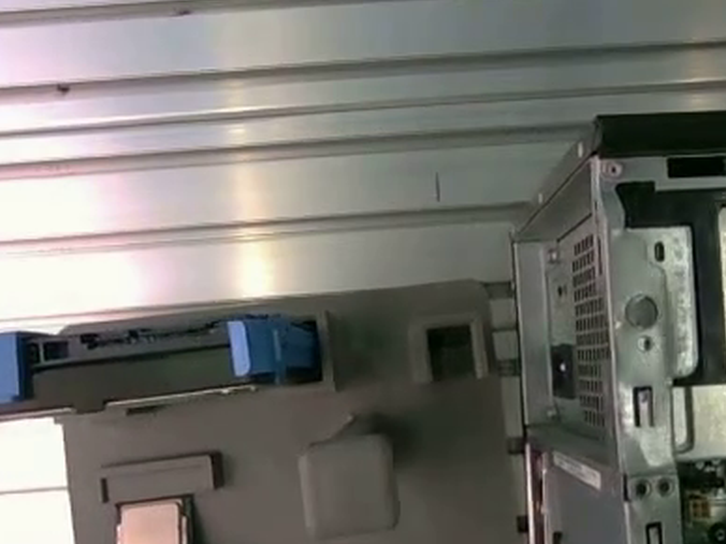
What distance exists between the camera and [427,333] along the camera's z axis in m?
0.34

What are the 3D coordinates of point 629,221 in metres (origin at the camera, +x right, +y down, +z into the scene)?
(0.076, -0.014, 0.208)

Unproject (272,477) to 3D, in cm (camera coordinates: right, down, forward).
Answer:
(-4.5, 10.2, 36.5)

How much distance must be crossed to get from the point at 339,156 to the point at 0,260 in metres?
0.18

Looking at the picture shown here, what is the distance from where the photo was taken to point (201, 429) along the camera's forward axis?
1.209 ft

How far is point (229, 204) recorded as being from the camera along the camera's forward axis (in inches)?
15.38

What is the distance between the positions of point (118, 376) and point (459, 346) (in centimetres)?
17.4

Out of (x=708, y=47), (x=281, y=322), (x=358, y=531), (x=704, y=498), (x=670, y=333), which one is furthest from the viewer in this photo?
(x=708, y=47)

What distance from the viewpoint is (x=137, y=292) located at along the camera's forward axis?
0.39 metres

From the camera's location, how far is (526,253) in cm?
36.9

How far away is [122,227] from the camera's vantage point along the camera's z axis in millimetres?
393

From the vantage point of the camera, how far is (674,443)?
7.83 inches

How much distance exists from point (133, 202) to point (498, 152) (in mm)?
189

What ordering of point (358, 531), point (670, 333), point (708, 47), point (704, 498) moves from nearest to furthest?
point (670, 333)
point (358, 531)
point (704, 498)
point (708, 47)

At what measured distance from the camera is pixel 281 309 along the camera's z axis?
381 mm

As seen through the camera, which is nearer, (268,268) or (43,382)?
(43,382)

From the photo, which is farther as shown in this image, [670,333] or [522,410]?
[522,410]

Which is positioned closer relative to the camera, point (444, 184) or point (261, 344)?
point (261, 344)

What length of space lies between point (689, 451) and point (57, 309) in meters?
0.31

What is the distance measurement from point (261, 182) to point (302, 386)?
0.12 meters

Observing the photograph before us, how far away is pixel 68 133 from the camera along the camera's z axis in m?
0.40

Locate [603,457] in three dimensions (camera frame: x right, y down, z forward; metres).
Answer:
(0.076, 0.059, 0.227)

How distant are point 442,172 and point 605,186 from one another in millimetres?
178
